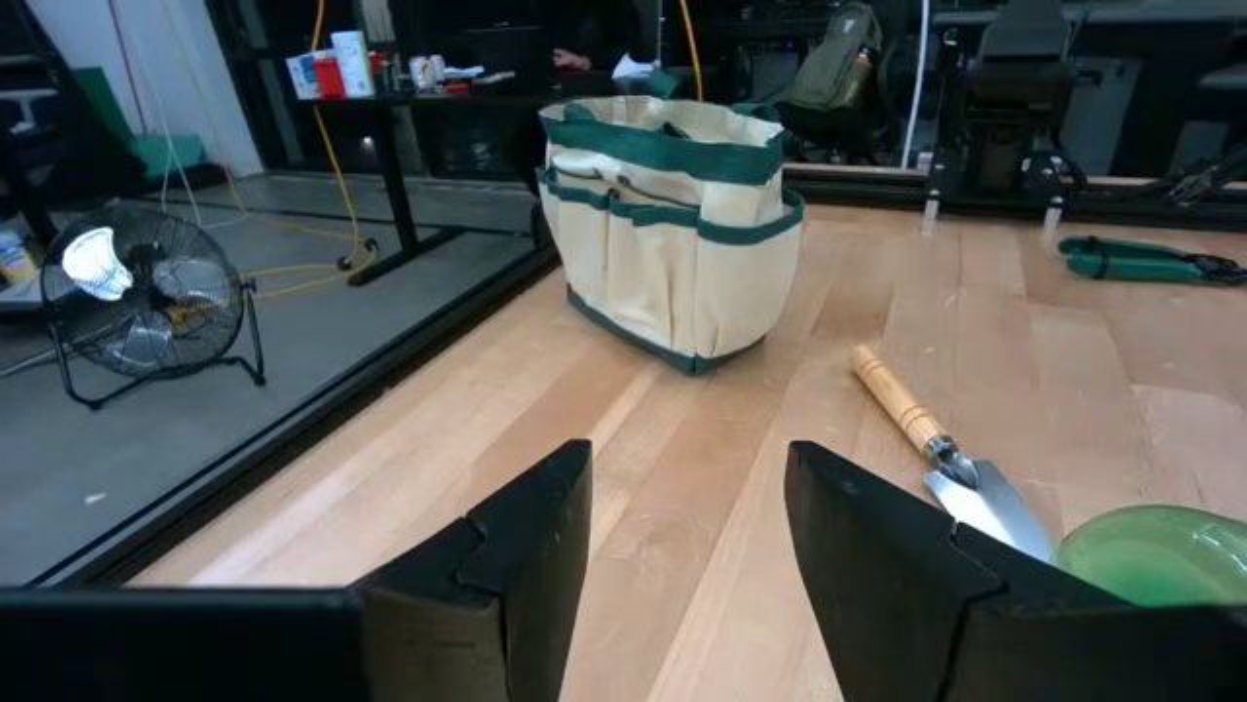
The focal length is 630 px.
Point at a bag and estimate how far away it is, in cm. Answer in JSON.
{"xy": [673, 217], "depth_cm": 35.7}
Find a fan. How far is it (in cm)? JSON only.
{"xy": [149, 303], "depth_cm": 185.5}
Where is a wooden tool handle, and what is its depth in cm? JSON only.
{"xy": [889, 390], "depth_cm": 34.7}
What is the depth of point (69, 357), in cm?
217.4
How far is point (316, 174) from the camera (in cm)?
391.3
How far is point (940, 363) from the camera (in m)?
0.389
